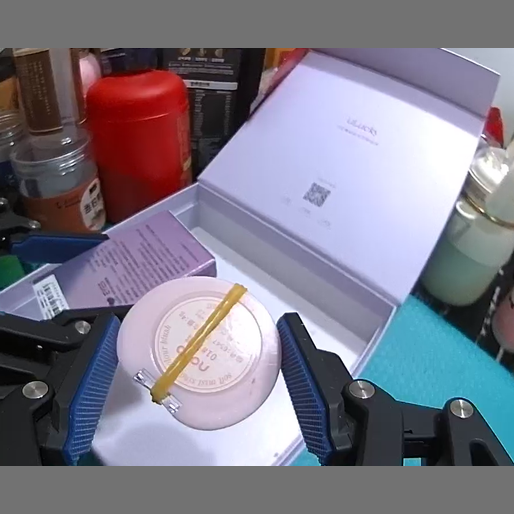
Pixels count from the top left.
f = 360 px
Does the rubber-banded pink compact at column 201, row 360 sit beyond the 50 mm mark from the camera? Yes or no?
Yes.
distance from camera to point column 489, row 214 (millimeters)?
272 mm.
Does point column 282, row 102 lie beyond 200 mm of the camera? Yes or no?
Yes.
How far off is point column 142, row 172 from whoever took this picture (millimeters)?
314 mm.
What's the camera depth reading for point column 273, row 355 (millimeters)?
115 mm.
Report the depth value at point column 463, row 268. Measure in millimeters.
309 mm.
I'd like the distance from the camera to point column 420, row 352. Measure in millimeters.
294 mm.
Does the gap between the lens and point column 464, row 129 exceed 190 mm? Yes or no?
Yes.
